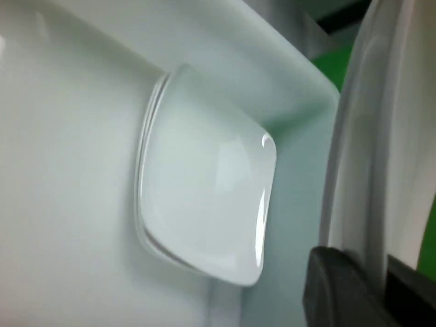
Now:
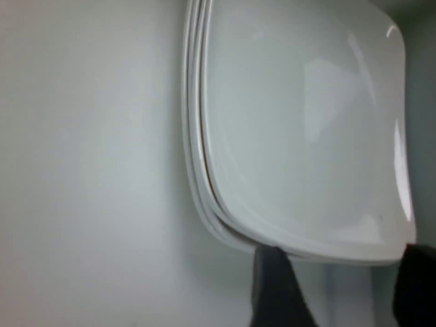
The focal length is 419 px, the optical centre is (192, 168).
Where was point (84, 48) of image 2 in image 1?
[85, 129]
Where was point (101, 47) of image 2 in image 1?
[94, 129]
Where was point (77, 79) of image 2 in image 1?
[79, 145]
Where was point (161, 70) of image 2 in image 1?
[125, 144]
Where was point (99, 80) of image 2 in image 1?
[91, 147]
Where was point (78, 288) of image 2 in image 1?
[62, 256]
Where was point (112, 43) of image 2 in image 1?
[101, 127]
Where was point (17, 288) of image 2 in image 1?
[32, 249]
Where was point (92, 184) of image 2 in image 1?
[78, 203]
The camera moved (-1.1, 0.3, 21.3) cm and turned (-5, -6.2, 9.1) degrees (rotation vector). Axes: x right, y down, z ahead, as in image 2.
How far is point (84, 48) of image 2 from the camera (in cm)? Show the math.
Same point in image 1: (85, 129)
Lens distortion: small
Without the rotation = (85, 129) rotated by (5, 6.2, -9.1) degrees = (124, 107)
Parallax in y = 107 - 48 = 59 px
Pixels from centre = 107 - 168 = -61 px
Depth = (focal length * move down - pixels from centre * move ahead) / parallax = (419 * 0.3 - (-61) * 21.3) / 59 = (125.7 - (-1299.3)) / 59 = 1425 / 59 = 24.2 cm
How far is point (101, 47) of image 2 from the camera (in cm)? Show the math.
Same point in image 1: (94, 129)
Lens distortion: small
Without the rotation = (94, 129) rotated by (5, 6.2, -9.1) degrees = (132, 105)
Parallax in y = 105 - 47 = 58 px
Pixels from centre = 105 - 168 = -63 px
Depth = (focal length * move down - pixels from centre * move ahead) / parallax = (419 * 0.3 - (-63) * 21.3) / 58 = (125.7 - (-1341.9)) / 58 = 1467.6 / 58 = 25.3 cm
